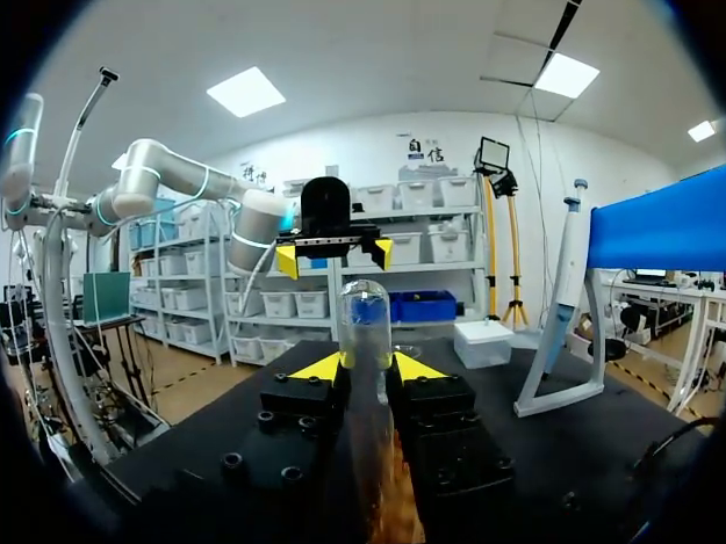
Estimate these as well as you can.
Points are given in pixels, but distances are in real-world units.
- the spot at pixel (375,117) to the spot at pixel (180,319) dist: 3.5 metres
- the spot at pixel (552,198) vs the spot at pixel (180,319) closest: The spot at pixel (552,198)
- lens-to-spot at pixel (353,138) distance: 2.4 metres
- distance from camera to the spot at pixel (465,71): 1.5 metres
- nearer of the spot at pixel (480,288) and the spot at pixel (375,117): The spot at pixel (480,288)
